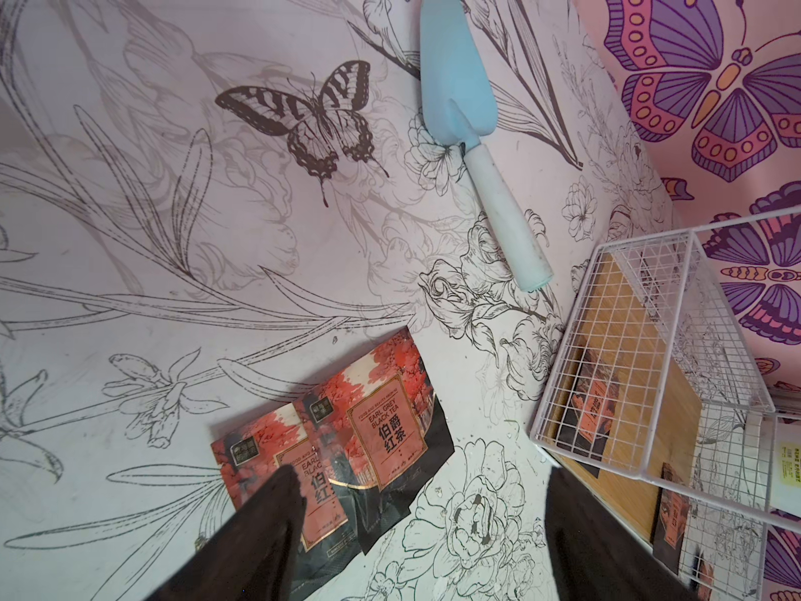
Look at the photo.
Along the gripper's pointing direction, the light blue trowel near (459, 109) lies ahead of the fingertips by 201 millimeters.
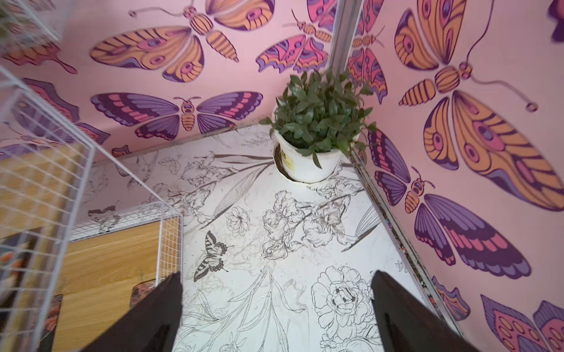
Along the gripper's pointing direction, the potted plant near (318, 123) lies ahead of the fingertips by 244 millimeters.
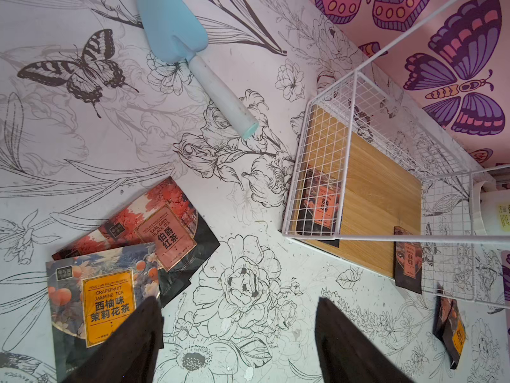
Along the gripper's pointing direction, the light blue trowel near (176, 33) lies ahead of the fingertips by 235 millimeters.
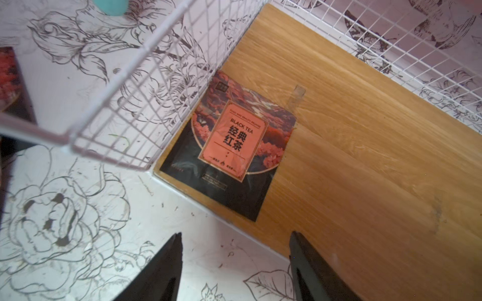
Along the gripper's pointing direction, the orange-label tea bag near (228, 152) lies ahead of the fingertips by 52 millimeters.
